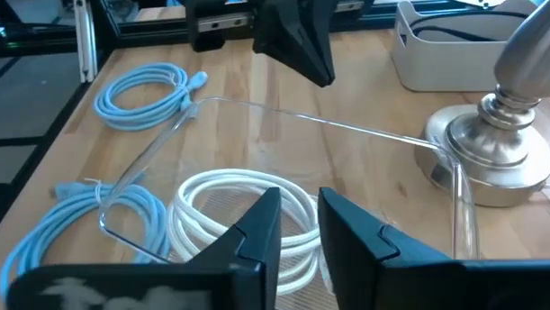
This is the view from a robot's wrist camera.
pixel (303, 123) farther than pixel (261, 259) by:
0.340 metres
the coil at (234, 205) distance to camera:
0.321 metres
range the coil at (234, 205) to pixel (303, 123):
0.150 metres
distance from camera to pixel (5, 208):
0.335 metres
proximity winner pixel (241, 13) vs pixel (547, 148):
pixel (241, 13)
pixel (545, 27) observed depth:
0.217 metres
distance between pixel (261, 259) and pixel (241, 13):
0.235 metres
